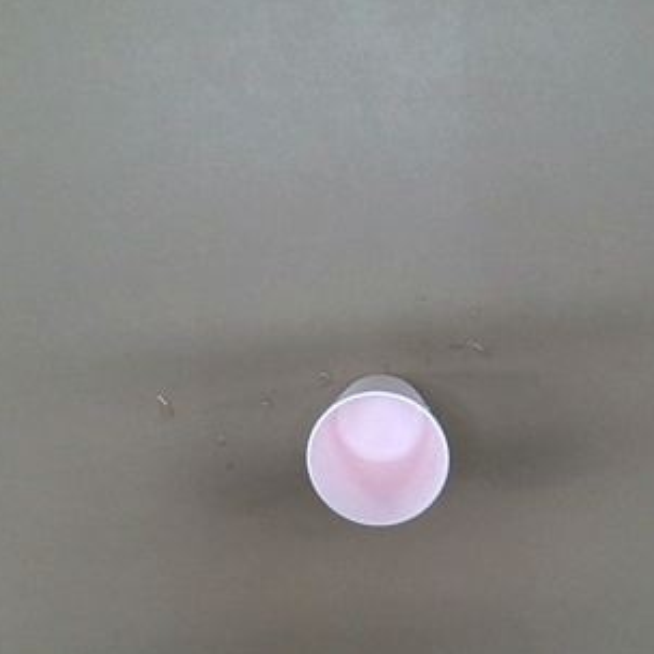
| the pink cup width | 81 mm |
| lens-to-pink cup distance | 533 mm |
